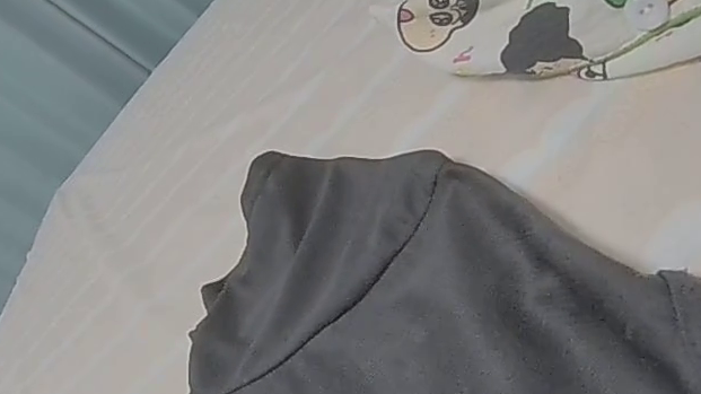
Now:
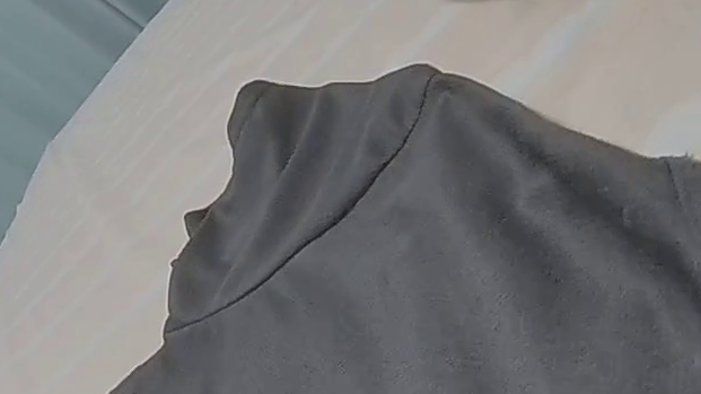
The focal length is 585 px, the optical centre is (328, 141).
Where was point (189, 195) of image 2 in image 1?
[203, 263]
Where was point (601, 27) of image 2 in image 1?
[604, 119]
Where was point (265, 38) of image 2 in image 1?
[273, 101]
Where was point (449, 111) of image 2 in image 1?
[459, 201]
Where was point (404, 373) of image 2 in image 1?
out of view
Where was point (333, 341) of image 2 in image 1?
out of view
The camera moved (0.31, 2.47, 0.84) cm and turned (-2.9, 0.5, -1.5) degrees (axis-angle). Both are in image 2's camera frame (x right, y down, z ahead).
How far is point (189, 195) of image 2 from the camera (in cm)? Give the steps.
In image 1: (203, 263)
Lens distortion: small
Corrected for the turn = (203, 263) rotated by (2.9, -0.5, 1.5) degrees = (196, 229)
Disparity in y = 229 - 195 = 34 px
Pixels from centre = 229 - 141 = 88 px
Depth = (focal length * move down - pixels from centre * move ahead) / disparity = (585 * 2.47 - 88 * 0.84) / 34 = (1444.95 - 73.92) / 34 = 1371.03 / 34 = 40.3 cm
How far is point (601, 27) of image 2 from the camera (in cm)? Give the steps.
In image 1: (604, 119)
Lens distortion: too large to triangulate
Estimated depth: about 19.7 cm
